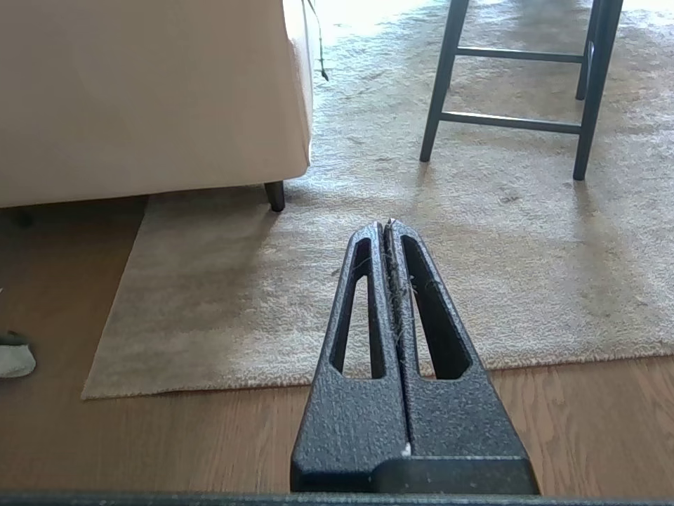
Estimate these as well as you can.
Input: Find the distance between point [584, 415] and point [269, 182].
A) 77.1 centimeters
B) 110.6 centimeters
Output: A
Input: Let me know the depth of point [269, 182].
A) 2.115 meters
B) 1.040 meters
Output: B
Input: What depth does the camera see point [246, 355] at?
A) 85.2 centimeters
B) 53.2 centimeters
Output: A
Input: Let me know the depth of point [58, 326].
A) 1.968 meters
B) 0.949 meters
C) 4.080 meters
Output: B
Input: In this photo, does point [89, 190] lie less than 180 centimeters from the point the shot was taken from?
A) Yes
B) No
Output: A
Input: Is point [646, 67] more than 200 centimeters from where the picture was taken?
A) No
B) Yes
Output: A
